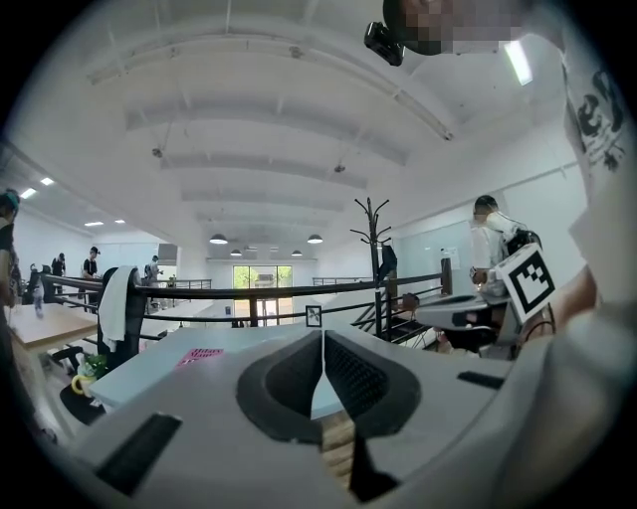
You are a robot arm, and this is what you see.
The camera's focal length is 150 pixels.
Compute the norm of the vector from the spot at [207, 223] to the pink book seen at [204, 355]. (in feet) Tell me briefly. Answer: Roughly 19.5 ft.
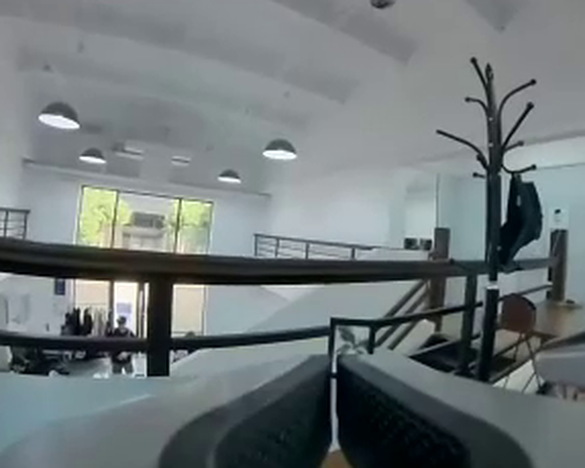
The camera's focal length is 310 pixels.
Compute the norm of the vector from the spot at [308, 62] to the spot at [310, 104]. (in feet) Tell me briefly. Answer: Roughly 3.4 ft.
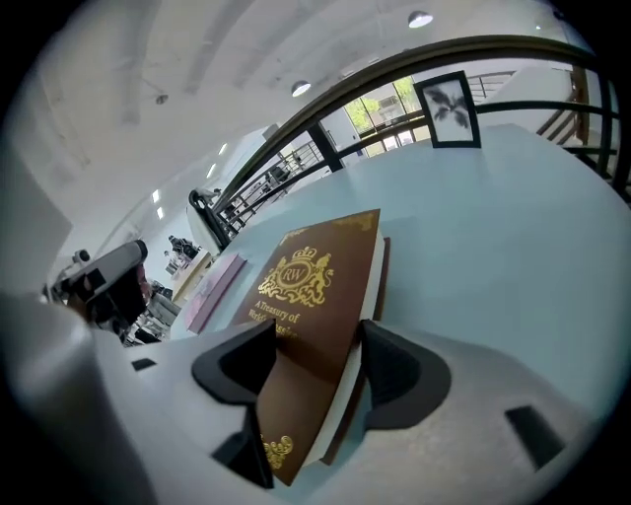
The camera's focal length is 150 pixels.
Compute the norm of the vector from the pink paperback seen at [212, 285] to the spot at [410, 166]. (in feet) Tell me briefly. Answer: Roughly 1.8 ft.
